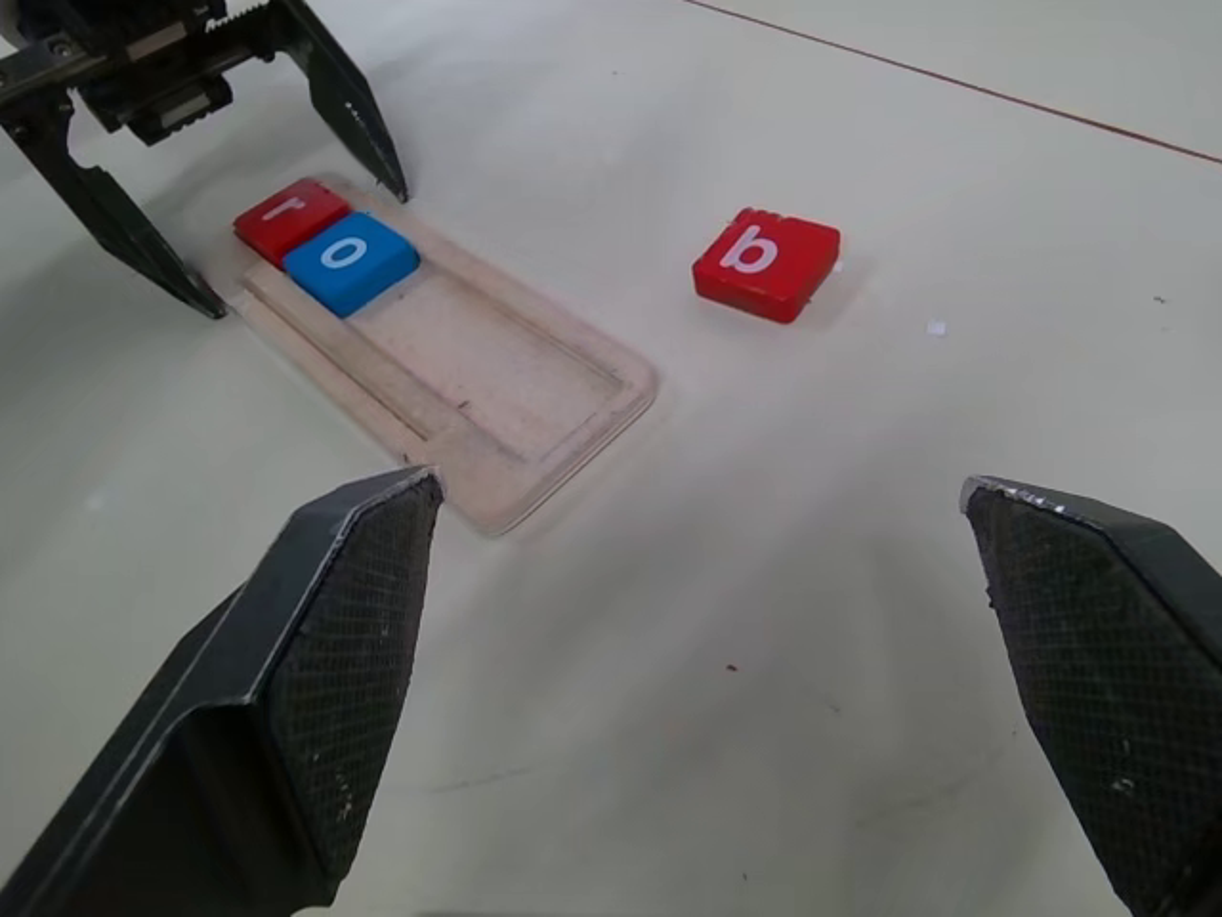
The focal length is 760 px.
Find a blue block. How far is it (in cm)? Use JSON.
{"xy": [358, 258], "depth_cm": 23.0}
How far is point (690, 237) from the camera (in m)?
0.21
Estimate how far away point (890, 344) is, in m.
0.18
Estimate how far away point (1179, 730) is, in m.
0.06
